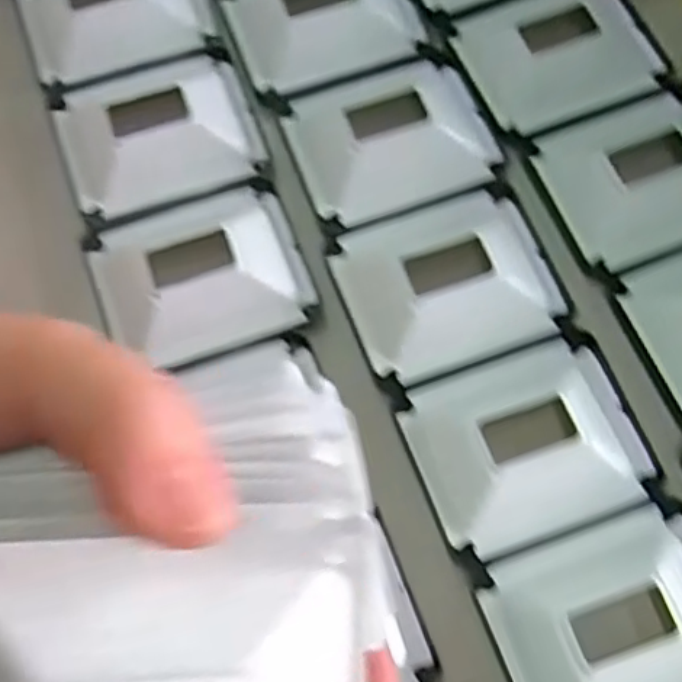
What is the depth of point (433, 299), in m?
0.299
